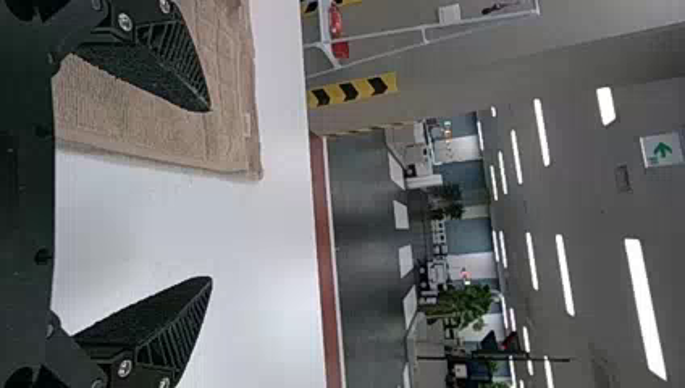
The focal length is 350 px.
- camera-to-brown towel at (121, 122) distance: 0.26 m
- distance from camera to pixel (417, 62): 2.10 m
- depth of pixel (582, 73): 2.20 m
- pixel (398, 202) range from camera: 7.31 m
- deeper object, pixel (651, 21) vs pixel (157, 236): pixel (651, 21)
